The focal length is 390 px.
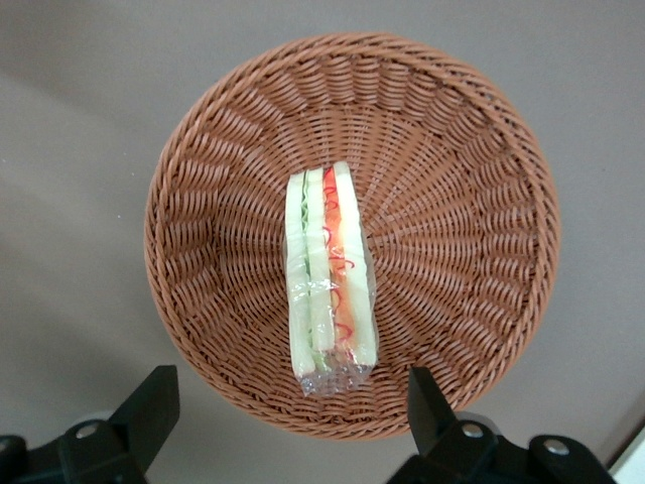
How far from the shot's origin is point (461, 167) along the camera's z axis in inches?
11.93

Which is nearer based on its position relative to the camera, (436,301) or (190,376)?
(436,301)

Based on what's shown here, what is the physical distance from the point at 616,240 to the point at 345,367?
0.879 feet

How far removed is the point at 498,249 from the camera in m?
0.301

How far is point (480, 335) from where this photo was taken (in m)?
0.301

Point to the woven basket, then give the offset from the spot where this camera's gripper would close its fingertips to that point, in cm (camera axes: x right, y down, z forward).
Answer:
(485, 182), offset (13.3, -10.2, 13.0)

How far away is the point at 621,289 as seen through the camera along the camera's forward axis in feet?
1.089

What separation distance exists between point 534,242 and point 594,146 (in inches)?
4.43

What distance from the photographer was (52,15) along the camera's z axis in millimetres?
305

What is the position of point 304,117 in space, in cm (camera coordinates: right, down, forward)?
(-1.6, -10.0, 30.0)

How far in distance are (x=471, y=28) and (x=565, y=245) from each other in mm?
192

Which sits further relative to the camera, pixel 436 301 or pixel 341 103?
pixel 436 301

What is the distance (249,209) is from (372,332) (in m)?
0.149

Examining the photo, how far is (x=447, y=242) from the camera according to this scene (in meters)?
0.310

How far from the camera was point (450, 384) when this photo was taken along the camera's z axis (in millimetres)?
297

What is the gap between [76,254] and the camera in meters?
0.338

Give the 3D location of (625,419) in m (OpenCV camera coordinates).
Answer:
(0.271, 0.156, 0.352)

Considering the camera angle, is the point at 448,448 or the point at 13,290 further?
the point at 13,290
